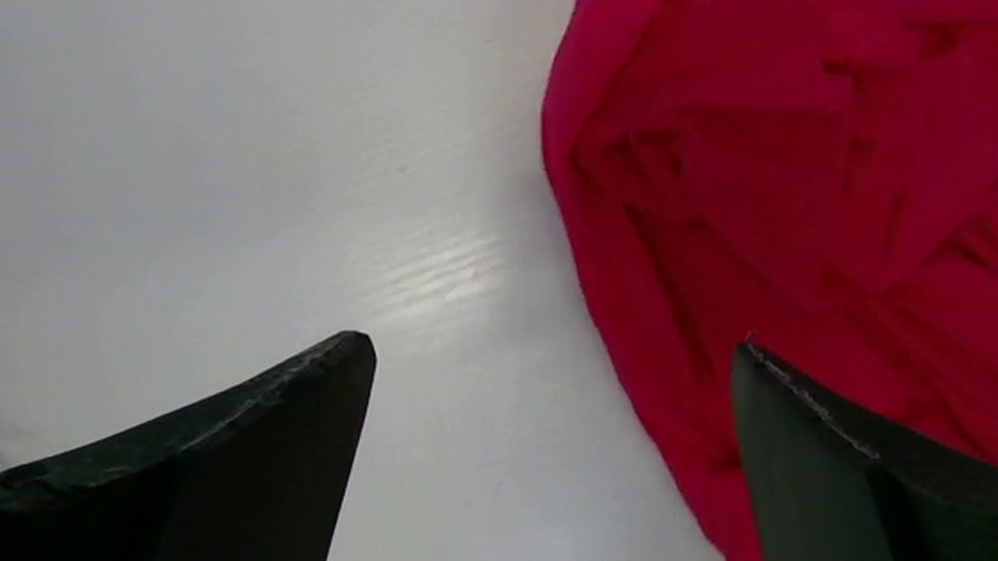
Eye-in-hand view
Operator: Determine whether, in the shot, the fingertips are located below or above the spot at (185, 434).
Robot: Above
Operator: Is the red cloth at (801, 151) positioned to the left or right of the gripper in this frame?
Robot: Right
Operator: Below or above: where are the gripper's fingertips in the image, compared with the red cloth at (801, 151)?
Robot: Below
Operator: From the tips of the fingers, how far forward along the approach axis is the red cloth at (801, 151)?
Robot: Approx. 12 centimeters
